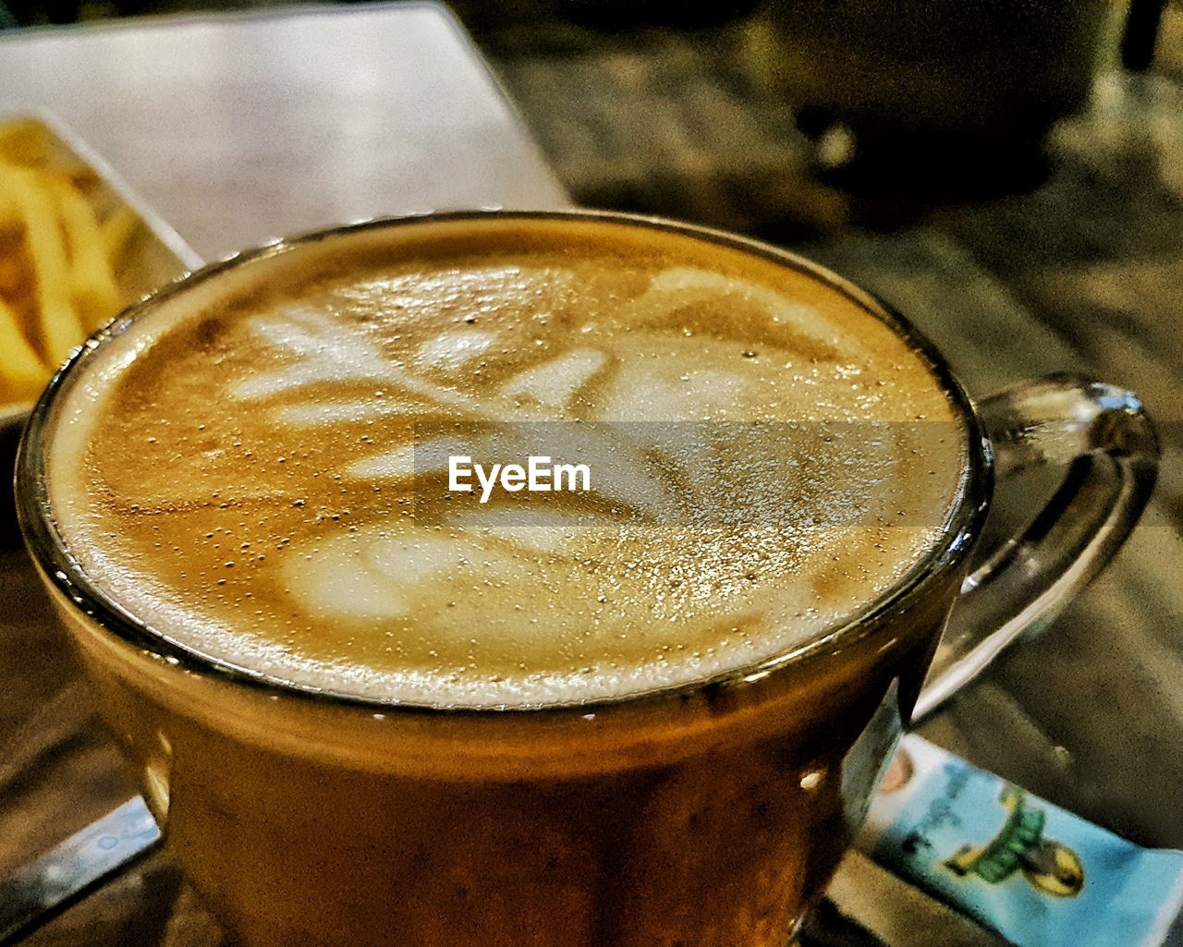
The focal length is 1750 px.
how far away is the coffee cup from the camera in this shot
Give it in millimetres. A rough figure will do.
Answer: Approximately 159 mm.
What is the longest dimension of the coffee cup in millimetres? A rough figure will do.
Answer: Looks like 102 mm.
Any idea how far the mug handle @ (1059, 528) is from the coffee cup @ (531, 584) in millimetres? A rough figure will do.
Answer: About 76 mm, straight-line.
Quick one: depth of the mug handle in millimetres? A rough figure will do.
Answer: The mug handle sits about 205 mm away.
